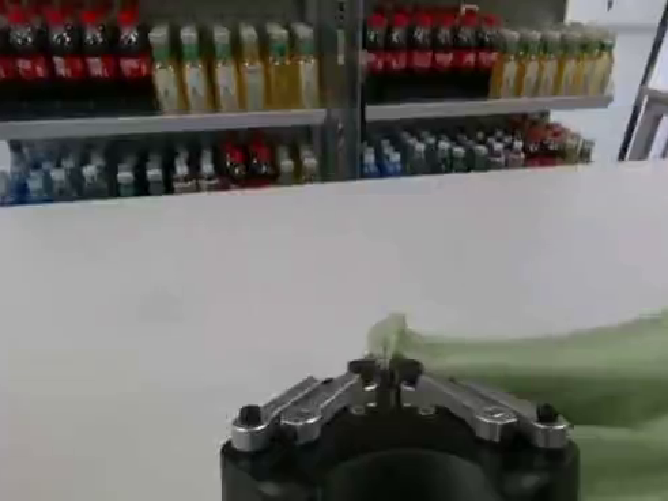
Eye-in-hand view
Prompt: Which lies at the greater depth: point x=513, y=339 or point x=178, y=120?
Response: point x=178, y=120

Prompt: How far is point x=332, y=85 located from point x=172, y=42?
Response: 41.1 centimeters

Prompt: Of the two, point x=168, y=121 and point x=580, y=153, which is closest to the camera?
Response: point x=168, y=121

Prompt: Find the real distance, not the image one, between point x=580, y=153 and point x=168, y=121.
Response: 134.1 centimeters

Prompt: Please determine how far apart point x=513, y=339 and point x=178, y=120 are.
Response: 106.5 centimeters

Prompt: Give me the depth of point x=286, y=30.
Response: 119.7 centimeters

